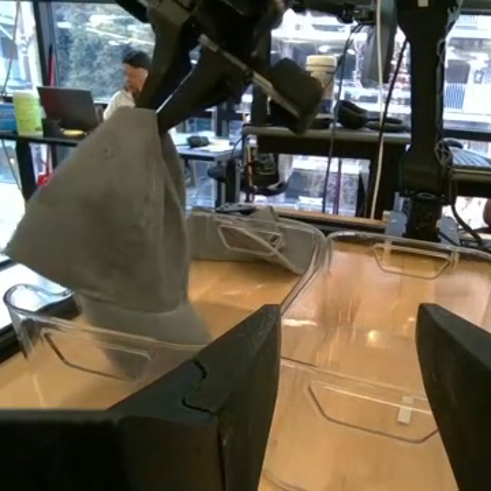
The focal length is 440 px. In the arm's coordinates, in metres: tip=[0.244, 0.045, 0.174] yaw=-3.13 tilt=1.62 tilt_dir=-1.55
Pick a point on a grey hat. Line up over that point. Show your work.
Grey hat: pixel (117, 232)
Going straight down, the gripper lands: below the picture
Error right in the picture ~ -0.117 m
Error up in the picture ~ 0.148 m
Picture right, in the arm's axes = (cos(yaw), sin(yaw)) = (cos(-3.13), sin(-3.13)) = (-1.000, -0.012)
Picture up, in the arm's axes = (-sin(yaw), cos(yaw)) = (0.012, -1.000)
Move = error right * picture right + error up * picture up = -0.117 * (-1.000, -0.012) + 0.148 * (0.012, -1.000) = (0.119, -0.147) m
New position = tip + move = (0.244, 0.045) + (0.119, -0.147) = (0.363, -0.102) m
Length of the move = sqrt(0.119**2 + (-0.147)**2) = 0.189 m
Already lined up (within 0.02 m)? 0.189 >= 0.02, so no
